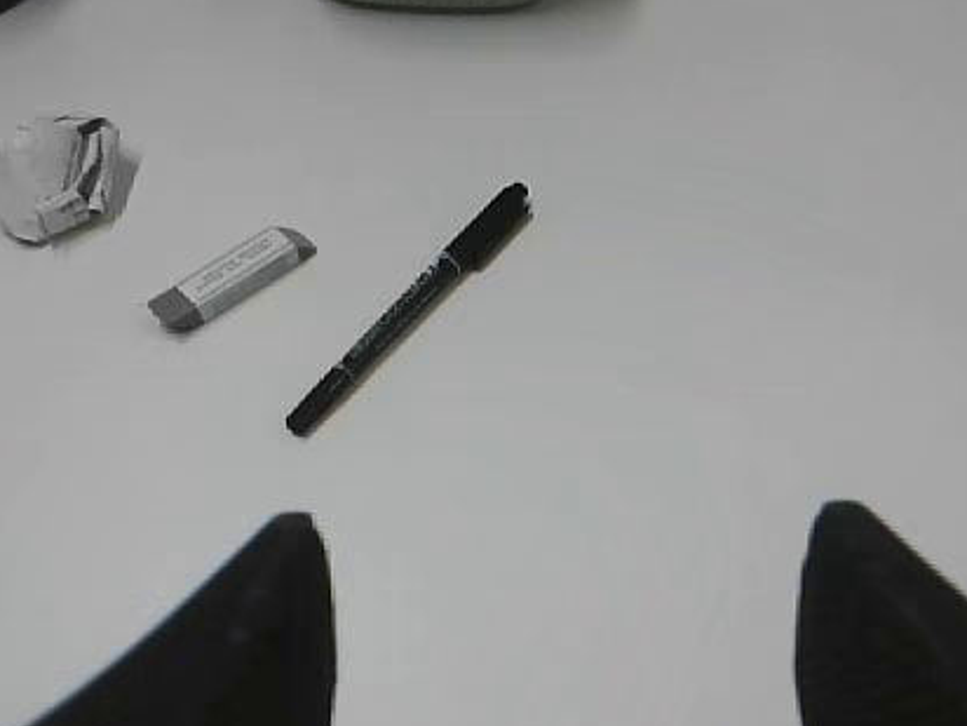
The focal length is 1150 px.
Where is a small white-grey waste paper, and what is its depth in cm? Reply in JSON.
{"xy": [55, 167], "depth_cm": 45.1}
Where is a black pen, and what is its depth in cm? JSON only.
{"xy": [489, 231], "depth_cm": 44.8}
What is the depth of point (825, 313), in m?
0.44
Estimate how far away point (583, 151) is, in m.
0.49
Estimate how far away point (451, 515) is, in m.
0.38
